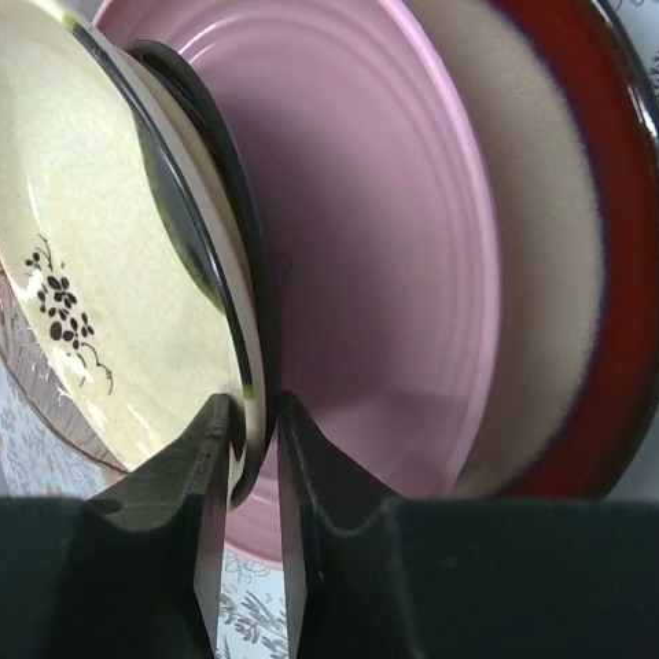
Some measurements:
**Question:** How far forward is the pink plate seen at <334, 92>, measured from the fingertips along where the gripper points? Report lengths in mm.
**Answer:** about 72 mm

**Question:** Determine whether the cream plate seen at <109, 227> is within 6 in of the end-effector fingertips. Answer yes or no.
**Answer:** yes

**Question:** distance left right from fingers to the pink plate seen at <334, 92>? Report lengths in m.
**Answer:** right 0.022 m

